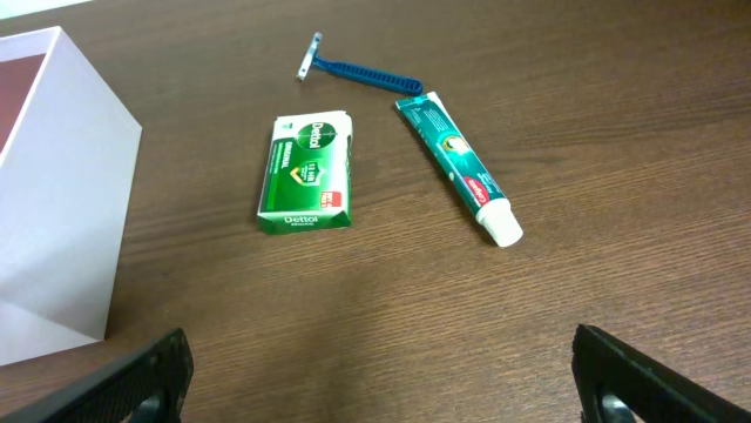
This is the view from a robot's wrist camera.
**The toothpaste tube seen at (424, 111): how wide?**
About 23 mm.

